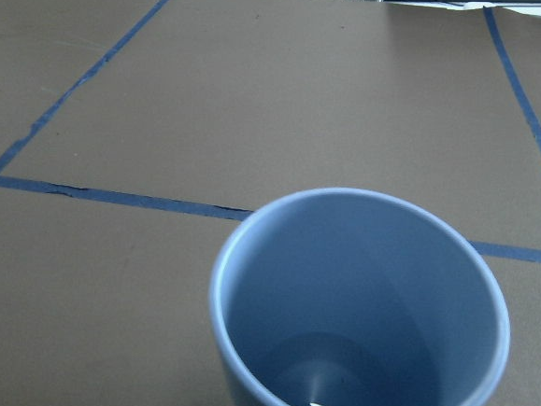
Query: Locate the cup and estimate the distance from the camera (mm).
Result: (x=356, y=307), 177 mm
